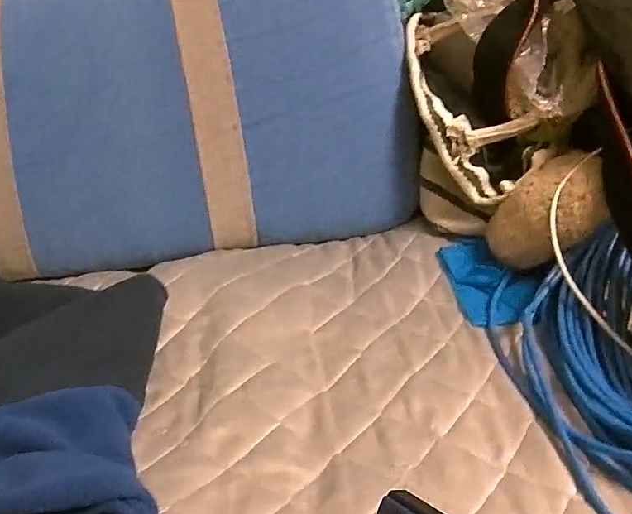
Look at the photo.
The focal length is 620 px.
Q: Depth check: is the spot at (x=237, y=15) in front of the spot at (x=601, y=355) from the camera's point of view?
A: no
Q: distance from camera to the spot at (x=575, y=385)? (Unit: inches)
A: 14.0 in
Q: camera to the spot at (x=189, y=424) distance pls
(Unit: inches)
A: 14.2 in
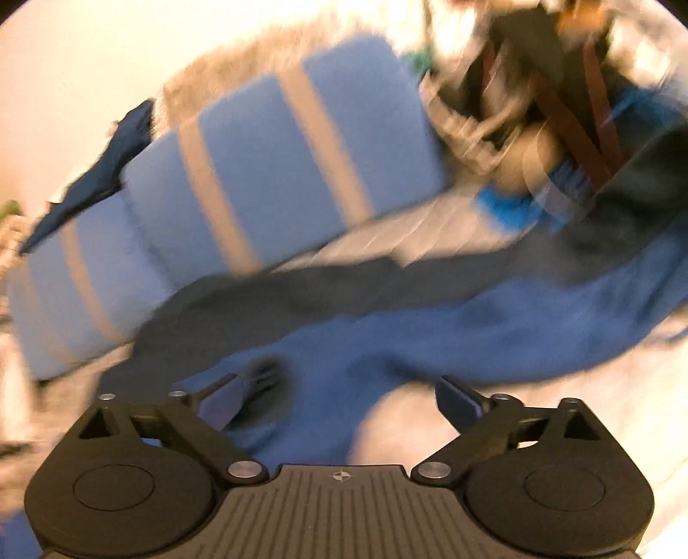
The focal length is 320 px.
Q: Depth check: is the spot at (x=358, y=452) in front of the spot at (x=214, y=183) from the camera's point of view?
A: yes
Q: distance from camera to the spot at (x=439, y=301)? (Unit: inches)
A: 11.5 in
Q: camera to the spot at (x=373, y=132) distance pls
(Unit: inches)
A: 17.2 in
